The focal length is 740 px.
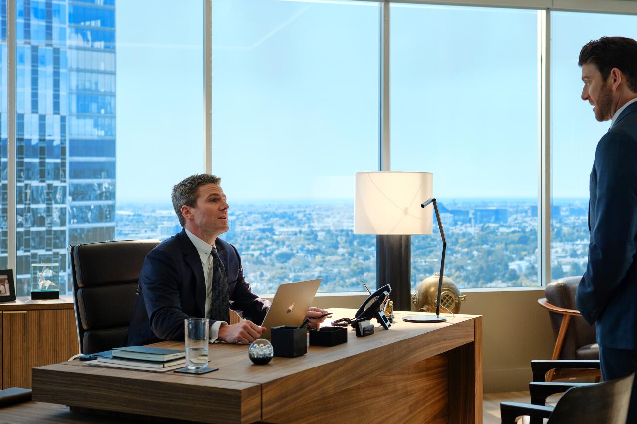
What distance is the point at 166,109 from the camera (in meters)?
5.19

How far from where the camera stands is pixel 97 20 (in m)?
5.09

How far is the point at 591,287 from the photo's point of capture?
239 centimetres

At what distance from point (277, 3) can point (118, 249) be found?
276cm

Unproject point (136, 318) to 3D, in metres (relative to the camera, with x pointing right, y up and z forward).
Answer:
(-0.74, -0.43, 3.01)

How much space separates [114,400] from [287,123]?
3.54 meters

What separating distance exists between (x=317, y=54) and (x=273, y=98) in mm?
466

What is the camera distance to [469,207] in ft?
18.6

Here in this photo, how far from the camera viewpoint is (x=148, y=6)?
516cm

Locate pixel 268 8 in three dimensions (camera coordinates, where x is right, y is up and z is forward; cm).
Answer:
(-36, 146, 535)

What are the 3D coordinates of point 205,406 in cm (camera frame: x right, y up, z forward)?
(-29, -51, 193)

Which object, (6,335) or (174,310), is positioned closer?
(174,310)

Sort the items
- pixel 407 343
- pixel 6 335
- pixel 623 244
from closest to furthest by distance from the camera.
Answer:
pixel 623 244
pixel 407 343
pixel 6 335

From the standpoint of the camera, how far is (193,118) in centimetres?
522

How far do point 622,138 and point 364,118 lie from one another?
3.26 metres

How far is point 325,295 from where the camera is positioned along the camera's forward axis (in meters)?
5.34

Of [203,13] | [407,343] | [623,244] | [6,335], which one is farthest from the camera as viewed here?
[203,13]

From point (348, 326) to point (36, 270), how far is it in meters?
2.82

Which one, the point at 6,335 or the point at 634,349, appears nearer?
the point at 634,349

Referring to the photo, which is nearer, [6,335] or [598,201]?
[598,201]

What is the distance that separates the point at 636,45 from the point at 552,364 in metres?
1.14

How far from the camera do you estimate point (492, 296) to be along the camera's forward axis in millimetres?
5510

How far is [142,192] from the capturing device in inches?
203
